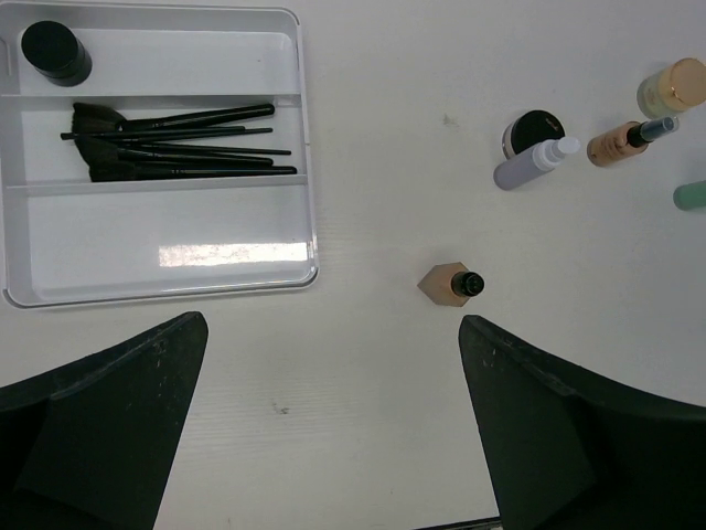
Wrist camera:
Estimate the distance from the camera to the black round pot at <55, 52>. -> 37.9 cm.
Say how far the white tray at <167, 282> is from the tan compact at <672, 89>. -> 58.4 cm.
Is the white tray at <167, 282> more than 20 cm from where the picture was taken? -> Yes.
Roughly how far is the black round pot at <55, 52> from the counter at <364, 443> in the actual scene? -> 46.9 cm.
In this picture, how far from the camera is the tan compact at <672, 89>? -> 48.0 cm.
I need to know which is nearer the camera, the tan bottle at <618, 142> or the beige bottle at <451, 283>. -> The beige bottle.
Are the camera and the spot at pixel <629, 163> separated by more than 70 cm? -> No.
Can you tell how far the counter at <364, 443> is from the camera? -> 44.6 cm.
